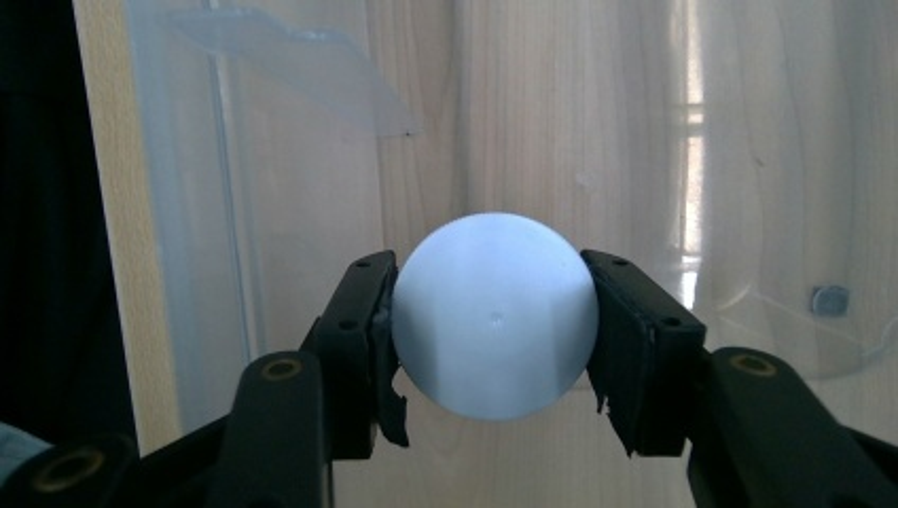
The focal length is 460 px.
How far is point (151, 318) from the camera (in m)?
0.168
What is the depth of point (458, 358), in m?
0.078
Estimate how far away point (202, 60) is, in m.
0.155
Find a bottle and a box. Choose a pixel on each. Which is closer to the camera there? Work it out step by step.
Bottle: at (492, 327), depth ≈ 7.7 cm
Box: at (744, 159), depth ≈ 14.8 cm
Depths: 7.7 < 14.8
Answer: bottle
